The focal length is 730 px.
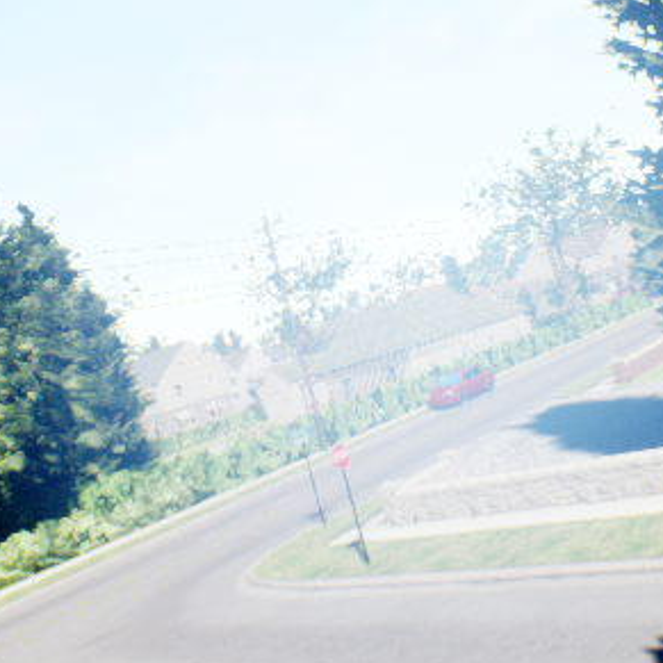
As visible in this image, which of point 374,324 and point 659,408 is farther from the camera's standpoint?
point 374,324

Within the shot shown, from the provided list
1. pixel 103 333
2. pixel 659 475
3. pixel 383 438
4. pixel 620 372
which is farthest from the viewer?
pixel 103 333

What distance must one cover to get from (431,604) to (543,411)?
54.7ft

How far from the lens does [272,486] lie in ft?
102

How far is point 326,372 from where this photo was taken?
6615 centimetres

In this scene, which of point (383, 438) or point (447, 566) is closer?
point (447, 566)

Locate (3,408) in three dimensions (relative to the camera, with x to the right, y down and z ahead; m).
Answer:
(-20.39, 4.33, 49.13)

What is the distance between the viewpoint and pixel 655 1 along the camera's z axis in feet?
40.6

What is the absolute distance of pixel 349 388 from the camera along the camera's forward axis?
65417 mm

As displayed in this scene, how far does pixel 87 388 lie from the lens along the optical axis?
4289 cm

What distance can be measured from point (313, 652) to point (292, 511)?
12252mm

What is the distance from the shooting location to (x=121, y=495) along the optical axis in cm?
3927

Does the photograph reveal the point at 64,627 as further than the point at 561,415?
No

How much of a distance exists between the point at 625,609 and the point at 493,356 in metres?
42.2

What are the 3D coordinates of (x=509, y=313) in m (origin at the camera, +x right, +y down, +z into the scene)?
(17.84, -2.14, 72.35)

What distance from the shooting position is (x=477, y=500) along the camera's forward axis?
1595 centimetres

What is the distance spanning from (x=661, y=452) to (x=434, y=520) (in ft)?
18.0

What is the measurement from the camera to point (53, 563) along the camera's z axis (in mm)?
28602

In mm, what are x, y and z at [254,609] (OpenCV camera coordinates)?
(-1393, 5086, 15184)

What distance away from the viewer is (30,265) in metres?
64.3

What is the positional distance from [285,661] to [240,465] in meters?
23.0

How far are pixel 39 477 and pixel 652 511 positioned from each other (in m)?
38.9

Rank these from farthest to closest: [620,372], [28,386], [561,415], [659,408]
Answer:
[28,386] → [620,372] → [561,415] → [659,408]
